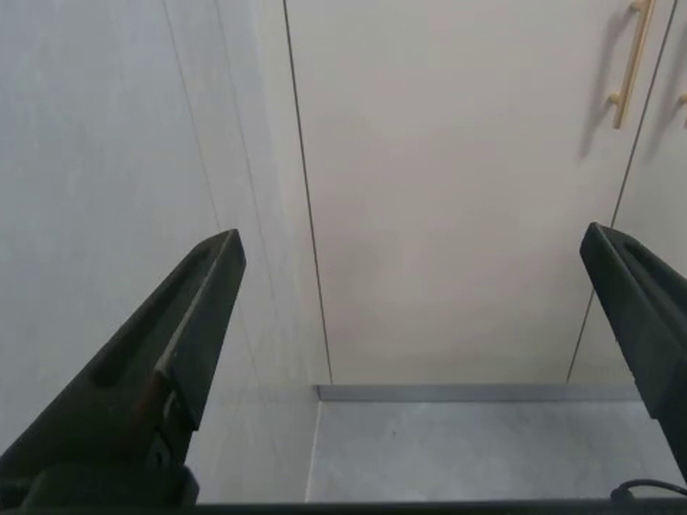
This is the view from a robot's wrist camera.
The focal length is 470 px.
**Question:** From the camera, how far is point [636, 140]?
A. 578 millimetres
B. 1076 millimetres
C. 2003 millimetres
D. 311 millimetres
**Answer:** A

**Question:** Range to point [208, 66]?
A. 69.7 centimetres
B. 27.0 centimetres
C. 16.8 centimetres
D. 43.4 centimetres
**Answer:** D

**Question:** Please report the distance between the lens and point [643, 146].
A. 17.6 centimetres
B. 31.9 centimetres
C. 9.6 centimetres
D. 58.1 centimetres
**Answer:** D

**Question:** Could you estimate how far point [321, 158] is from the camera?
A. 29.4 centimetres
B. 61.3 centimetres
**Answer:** B

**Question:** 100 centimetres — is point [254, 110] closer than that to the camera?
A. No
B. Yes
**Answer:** B

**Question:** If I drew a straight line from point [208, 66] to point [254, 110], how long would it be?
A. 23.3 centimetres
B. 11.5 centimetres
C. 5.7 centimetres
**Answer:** B

